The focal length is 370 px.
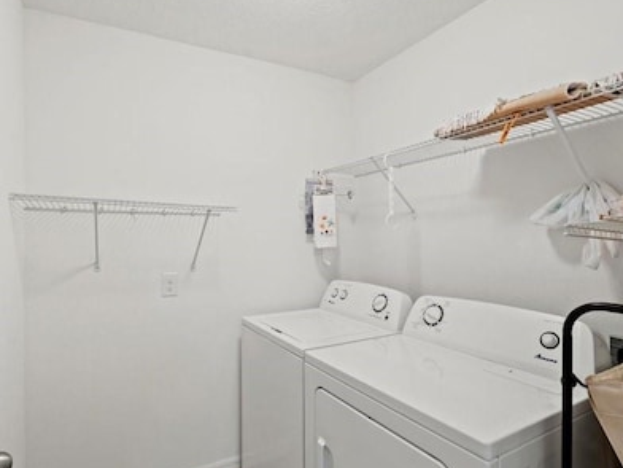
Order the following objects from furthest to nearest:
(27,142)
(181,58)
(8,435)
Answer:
(181,58) > (27,142) > (8,435)

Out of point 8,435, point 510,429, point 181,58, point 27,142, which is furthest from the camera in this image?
point 181,58

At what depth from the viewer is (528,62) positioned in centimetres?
167

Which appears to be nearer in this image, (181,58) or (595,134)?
(595,134)

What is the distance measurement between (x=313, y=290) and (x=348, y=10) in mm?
1642

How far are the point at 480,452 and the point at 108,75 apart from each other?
2.24m

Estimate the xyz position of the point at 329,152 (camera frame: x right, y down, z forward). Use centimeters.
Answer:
(12, -57, 262)

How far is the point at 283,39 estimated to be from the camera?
2119 mm

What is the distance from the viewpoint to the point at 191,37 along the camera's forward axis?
206cm

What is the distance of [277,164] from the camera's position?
2.39 metres

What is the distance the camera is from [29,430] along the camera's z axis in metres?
1.65

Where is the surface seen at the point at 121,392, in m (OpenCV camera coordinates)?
(-1.01, 0.83, 1.86)

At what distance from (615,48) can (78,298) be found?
99.1 inches

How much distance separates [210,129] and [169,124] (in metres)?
0.24

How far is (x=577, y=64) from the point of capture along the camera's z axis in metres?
1.51

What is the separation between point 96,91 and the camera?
1858 mm

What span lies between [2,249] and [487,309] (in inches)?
75.0

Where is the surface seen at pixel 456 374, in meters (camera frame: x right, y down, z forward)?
(0.50, 0.49, 1.28)

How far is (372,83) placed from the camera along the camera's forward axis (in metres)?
2.54

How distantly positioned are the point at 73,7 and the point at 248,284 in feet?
5.55

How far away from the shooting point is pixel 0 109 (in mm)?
1304

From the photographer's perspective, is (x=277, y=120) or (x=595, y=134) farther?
(x=277, y=120)
